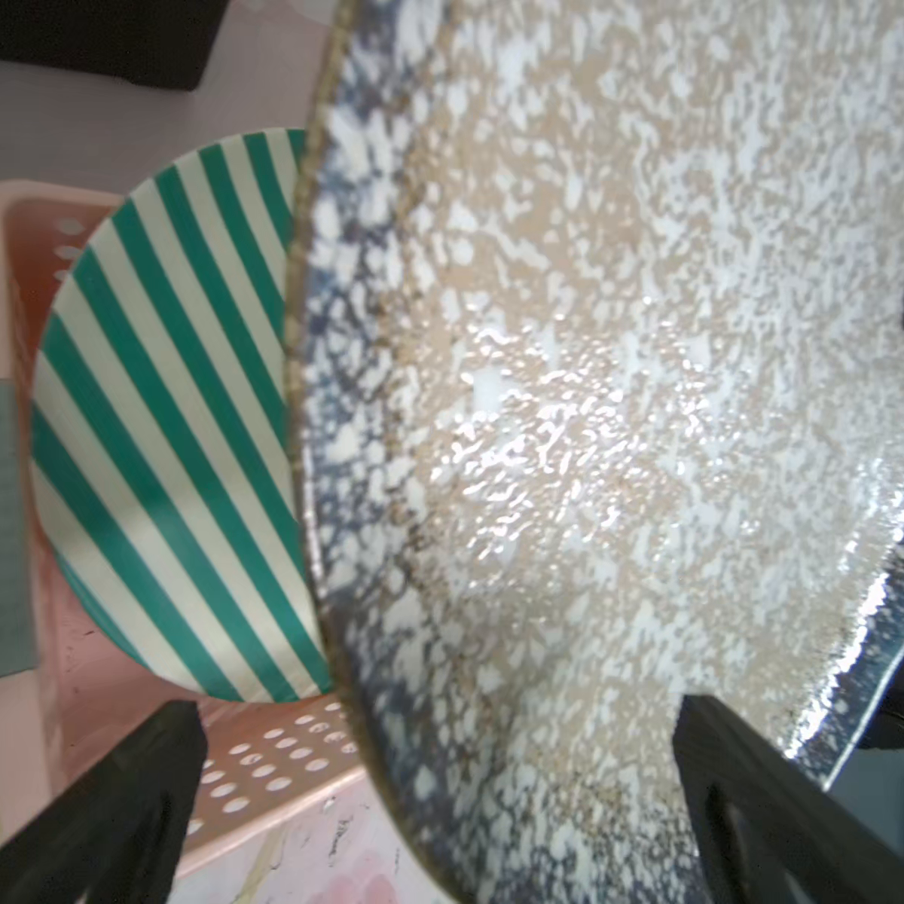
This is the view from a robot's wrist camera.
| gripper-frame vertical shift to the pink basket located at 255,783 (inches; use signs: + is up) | -3.9 |
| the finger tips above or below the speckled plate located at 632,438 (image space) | below |
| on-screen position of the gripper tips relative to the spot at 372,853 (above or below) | above |
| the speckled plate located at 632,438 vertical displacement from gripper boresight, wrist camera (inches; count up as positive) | 1.4 |
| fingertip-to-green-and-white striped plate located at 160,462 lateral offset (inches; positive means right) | -4.4 |
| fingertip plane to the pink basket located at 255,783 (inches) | 1.9 |
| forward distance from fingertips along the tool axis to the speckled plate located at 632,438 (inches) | 1.6 |
